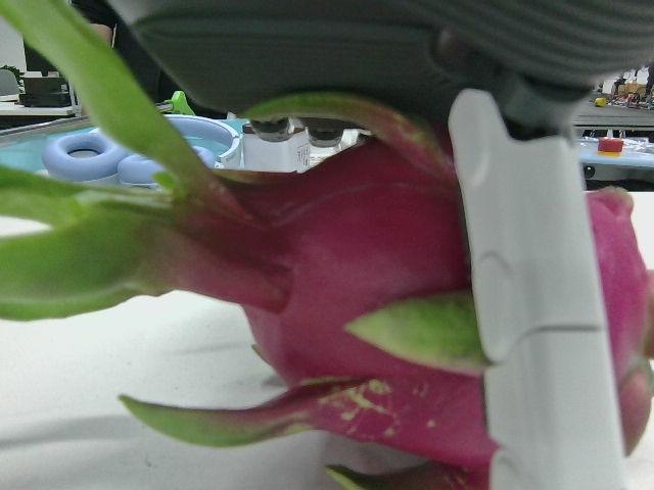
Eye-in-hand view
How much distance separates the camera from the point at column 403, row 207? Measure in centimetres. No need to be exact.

10

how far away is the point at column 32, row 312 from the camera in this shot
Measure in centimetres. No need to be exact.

9

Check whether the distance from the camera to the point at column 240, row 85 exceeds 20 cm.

No.

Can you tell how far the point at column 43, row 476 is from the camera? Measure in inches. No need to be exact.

6

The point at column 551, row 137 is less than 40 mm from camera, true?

No.

